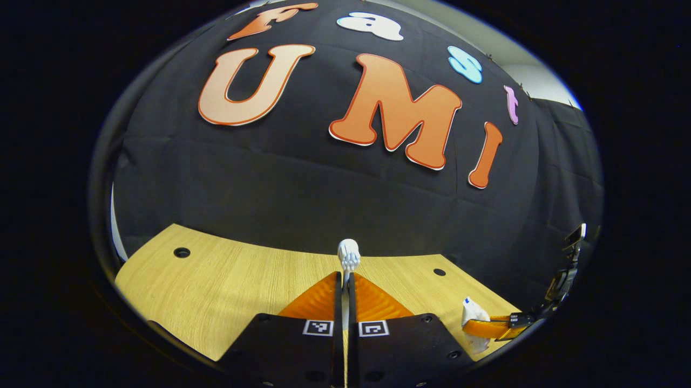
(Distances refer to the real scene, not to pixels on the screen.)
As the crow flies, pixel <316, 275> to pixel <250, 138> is 44.9 centimetres.
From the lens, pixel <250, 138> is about 36.8 centimetres away.
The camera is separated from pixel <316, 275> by 43.0 centimetres.
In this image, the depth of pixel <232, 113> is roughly 32.6 centimetres.
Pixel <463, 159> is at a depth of 48.8 centimetres.
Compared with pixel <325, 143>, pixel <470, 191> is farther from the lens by 13.6 centimetres.
